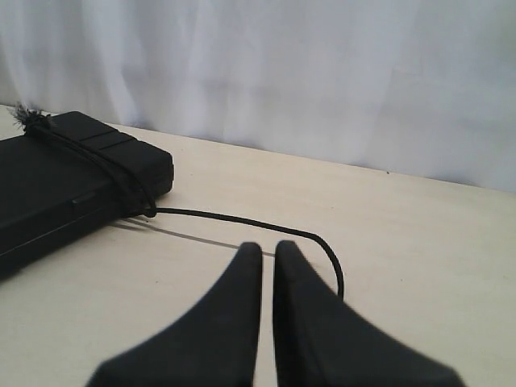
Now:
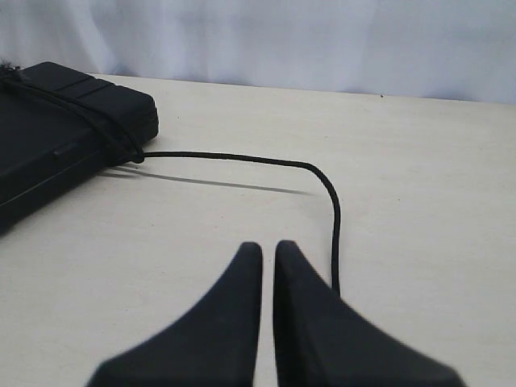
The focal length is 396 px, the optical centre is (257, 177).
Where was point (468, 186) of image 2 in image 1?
[471, 273]
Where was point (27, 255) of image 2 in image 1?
[31, 301]
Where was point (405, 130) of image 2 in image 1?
[410, 208]
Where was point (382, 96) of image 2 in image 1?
[388, 172]
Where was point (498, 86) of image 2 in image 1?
[501, 175]
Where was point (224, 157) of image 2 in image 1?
[233, 220]
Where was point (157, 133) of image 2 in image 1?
[170, 188]
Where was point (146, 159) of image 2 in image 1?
[158, 214]
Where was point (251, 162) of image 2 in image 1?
[258, 227]
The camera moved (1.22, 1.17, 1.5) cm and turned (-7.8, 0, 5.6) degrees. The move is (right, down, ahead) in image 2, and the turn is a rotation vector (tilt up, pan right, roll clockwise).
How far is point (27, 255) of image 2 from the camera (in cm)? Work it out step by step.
Match in image 1: (31, 301)
Lens distortion: small
Corrected for the turn = (31, 301) rotated by (7.8, 0, -5.6) degrees = (49, 264)
Parallax in x = 49 − 27 = 22 px
Pixels from centre = 49 − 257 = -208 px
Depth = (focal length × move right − pixels from centre × move ahead) / parallax = (396 × 1.22 − (-208) × 1.5) / 22 = (483.12 − (-312)) / 22 = 795.12 / 22 = 36.1 cm
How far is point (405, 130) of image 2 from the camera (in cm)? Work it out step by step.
Match in image 1: (410, 208)
Lens distortion: small
Corrected for the turn = (410, 208) rotated by (7.8, 0, -5.6) degrees = (410, 139)
Parallax in y = 139 − 130 = 9 px, too small to triangulate
Depth by eye ≈ 59.6 cm
